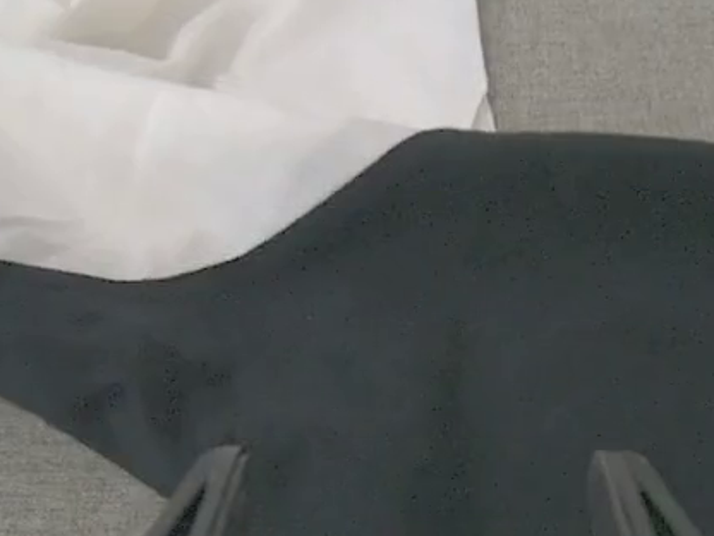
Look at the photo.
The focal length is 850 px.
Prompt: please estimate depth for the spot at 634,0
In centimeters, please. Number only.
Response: 29.2

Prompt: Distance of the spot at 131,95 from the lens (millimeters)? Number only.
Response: 220

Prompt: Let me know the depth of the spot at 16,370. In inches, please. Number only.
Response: 7.1

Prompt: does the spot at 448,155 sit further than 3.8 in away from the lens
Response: Yes.

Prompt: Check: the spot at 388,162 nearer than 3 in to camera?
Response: No.

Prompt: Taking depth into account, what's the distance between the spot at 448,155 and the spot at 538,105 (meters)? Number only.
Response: 0.067

